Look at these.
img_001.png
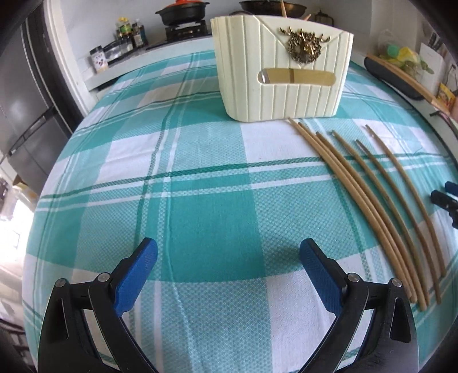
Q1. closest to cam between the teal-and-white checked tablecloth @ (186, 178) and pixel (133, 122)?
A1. Pretty sure it's the teal-and-white checked tablecloth @ (186, 178).

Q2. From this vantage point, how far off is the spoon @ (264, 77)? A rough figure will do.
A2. Estimated at 15 cm.

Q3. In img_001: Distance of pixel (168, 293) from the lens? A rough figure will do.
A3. About 10 cm from the camera.

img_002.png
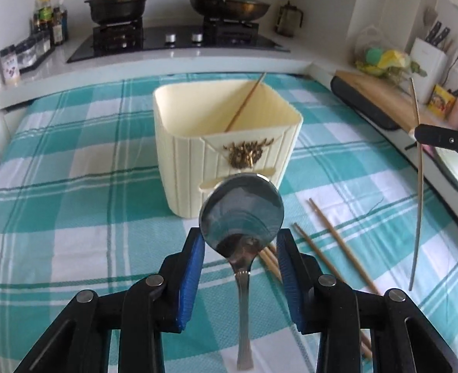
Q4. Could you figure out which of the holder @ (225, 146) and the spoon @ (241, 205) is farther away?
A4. the holder

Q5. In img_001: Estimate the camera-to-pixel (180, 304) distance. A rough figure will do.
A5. Roughly 10 cm.

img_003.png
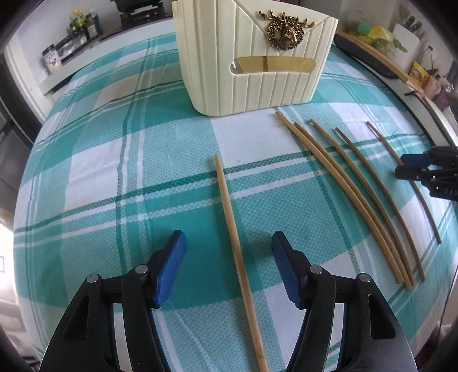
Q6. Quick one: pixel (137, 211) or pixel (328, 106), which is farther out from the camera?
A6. Pixel (328, 106), it's more distant.

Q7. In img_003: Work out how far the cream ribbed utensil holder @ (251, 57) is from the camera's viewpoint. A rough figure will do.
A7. Somewhere near 12 cm.

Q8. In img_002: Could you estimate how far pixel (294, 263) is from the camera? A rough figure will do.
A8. Depth: 9 cm.

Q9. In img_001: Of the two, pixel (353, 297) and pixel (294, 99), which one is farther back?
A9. That would be pixel (294, 99).

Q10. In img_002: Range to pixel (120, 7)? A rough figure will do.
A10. Approximately 56 cm.

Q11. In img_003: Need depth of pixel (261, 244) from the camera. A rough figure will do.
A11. Pixel (261, 244) sits about 12 cm away.

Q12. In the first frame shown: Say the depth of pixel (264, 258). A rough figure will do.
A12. Pixel (264, 258) sits about 11 cm away.

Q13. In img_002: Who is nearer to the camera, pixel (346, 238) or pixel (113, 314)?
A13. Looks like pixel (113, 314).

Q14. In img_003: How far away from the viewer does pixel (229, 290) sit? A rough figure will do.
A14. Roughly 11 cm.

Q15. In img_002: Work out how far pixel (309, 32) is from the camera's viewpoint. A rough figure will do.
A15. It's about 93 cm away.

